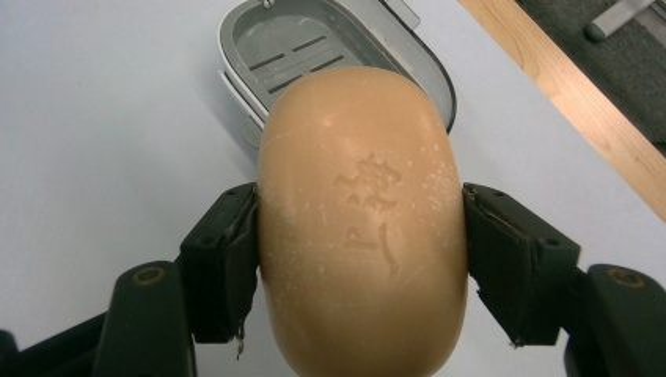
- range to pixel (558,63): 27.2 cm
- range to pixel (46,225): 18.6 cm
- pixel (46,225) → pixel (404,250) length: 20.6 cm
